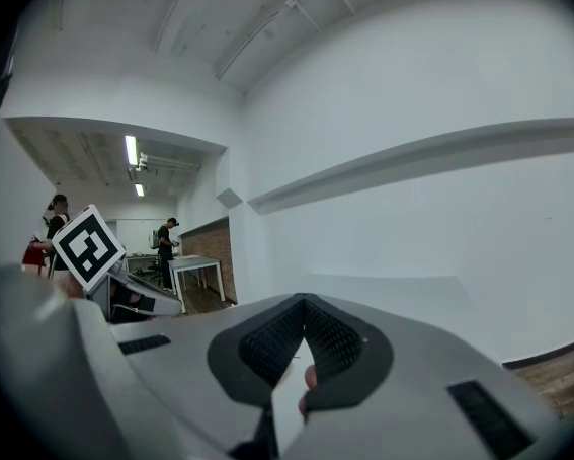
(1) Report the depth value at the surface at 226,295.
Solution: 105.3 in
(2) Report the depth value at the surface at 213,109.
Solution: 57.7 in
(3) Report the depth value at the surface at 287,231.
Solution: 56.4 in
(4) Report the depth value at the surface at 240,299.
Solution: 73.0 in
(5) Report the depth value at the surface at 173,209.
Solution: 202.2 in
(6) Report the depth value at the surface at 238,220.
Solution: 68.1 in
